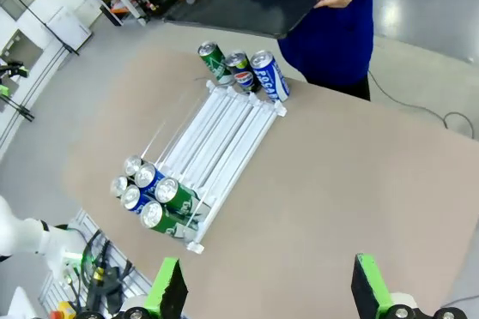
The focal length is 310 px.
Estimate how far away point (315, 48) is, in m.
0.81
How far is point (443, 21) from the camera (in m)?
1.75
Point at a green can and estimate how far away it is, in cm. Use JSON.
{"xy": [180, 199], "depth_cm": 56.5}
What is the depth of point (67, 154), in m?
2.46
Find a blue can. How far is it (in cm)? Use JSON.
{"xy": [263, 64], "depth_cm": 62.9}
